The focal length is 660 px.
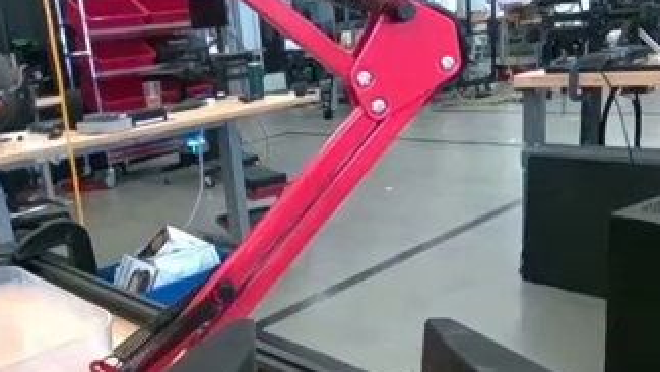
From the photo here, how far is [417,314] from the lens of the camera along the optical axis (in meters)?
2.531

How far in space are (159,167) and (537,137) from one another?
9.269 feet

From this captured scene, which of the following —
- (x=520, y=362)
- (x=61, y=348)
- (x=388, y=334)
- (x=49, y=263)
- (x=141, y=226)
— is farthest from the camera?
(x=141, y=226)

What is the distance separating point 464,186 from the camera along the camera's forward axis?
426.8 centimetres

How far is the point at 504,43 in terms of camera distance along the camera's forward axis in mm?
5204

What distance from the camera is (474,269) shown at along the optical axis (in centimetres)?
292.6

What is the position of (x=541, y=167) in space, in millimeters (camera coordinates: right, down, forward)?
(812, -66, 2633)

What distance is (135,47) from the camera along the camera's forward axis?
4.521 metres

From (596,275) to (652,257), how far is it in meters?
0.966

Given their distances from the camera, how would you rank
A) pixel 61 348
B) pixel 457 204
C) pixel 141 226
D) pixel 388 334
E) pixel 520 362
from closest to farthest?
pixel 520 362 → pixel 61 348 → pixel 388 334 → pixel 141 226 → pixel 457 204

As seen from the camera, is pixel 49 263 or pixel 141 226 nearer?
pixel 49 263

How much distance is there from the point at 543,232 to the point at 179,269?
56.77 inches

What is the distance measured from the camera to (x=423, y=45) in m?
0.303

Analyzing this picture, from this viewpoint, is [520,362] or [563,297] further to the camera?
[563,297]

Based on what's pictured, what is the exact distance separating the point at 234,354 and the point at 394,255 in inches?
122.49

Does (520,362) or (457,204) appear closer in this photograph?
(520,362)

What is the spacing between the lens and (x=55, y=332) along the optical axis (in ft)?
1.864

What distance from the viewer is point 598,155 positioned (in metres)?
2.508

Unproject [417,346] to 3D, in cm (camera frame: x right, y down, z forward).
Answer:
(29.9, 56.0, 228.0)

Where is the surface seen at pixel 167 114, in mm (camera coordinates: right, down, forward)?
(-698, -301, 2768)

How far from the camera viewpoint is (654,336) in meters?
1.693

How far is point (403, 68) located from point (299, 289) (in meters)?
2.580

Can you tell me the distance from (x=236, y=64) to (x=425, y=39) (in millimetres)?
3248
